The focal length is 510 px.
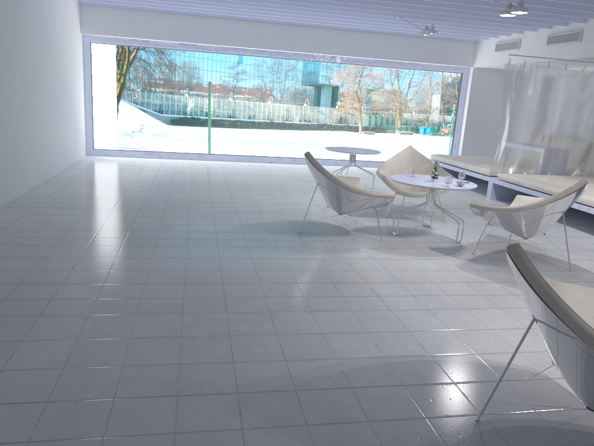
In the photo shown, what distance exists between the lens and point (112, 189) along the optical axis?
6266 millimetres

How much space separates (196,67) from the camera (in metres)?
10.5

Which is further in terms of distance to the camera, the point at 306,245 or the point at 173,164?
the point at 173,164

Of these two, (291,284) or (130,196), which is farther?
(130,196)

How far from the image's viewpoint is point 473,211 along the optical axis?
4.40 meters

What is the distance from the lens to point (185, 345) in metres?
2.56

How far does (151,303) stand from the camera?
3027 mm

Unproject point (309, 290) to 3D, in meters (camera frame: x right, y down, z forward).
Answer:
(0.08, 0.44, 3.41)

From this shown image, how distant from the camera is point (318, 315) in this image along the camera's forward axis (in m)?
3.02

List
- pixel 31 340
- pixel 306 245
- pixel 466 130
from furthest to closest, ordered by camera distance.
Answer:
pixel 466 130 > pixel 306 245 > pixel 31 340

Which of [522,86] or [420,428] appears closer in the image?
[420,428]

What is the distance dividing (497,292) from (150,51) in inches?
349

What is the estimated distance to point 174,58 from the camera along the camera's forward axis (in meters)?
10.4

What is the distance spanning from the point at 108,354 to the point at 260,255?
1.78m

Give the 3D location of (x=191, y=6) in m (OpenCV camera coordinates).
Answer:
(-1.63, -3.32, 7.91)

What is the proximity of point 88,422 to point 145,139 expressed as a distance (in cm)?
938

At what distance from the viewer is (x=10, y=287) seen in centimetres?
312

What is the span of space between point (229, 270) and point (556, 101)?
571 centimetres

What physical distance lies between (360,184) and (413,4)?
2.76 metres

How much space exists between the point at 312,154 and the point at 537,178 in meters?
5.53

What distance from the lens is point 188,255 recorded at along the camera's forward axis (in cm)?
394

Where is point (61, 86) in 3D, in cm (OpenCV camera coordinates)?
(-332, -192, 726)

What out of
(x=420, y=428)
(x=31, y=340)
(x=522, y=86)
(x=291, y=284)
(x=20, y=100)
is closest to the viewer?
(x=420, y=428)
